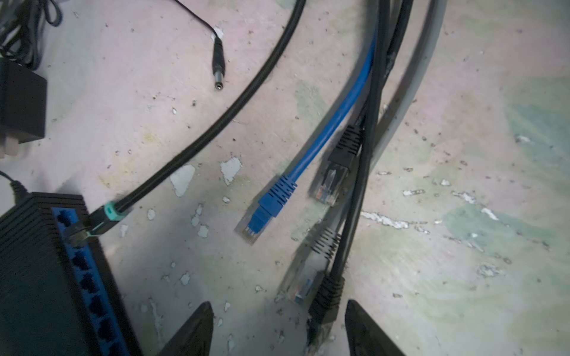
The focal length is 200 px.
Treating the image as a 2D array with row 0 at the bottom, is the blue plug at (265, 207) in a higher-numbered row than the barrel plug at (218, 68)?
=> No
With a gradient filter shading the lower part of the frame, which of the barrel plug at (218, 68) or the black-booted network plug at (328, 295) receives heavier shading?
=> The black-booted network plug
Looking from the camera, where would a wedge on the black-booted network plug at (328, 295) stop it from drifting sideways into the barrel plug at (218, 68), right or left?
=> Left
Were this image turned on its side clockwise, would the grey-booted plug at (324, 244) be shown below or above the barrel plug at (218, 68)?
=> Below
